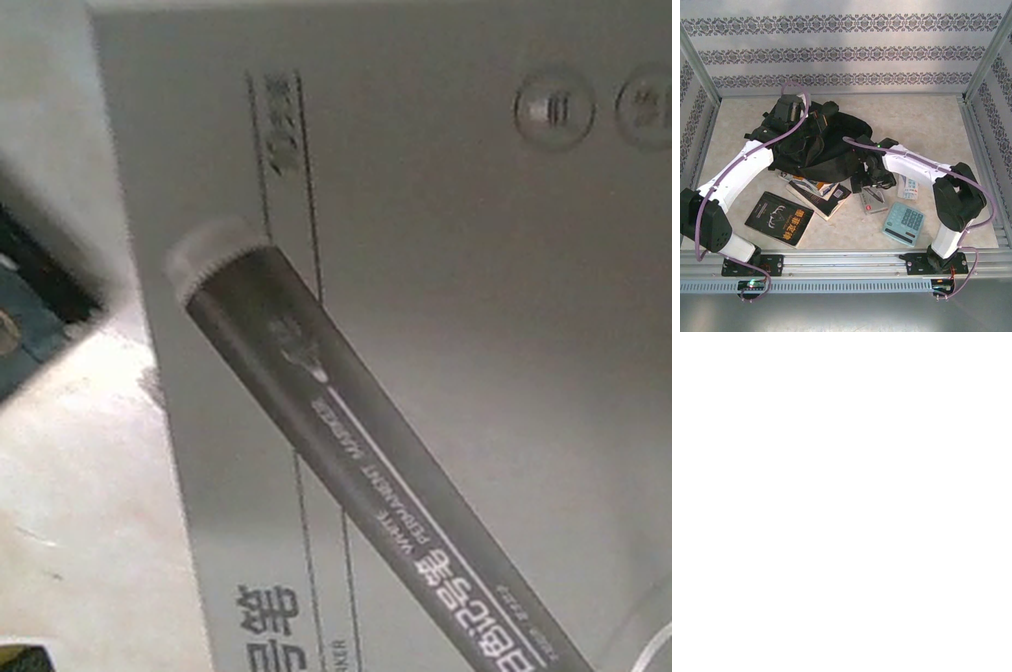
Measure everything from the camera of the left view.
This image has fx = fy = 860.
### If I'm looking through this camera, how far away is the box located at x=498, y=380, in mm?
Close to 97 millimetres.

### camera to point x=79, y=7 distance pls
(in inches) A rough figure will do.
5 inches, roughly.

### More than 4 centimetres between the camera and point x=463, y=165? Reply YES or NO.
YES

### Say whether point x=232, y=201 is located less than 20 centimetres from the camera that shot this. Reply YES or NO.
YES

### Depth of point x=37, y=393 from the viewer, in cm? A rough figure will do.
That's 15 centimetres.

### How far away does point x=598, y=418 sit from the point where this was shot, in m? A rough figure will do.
I'd estimate 0.10 metres.

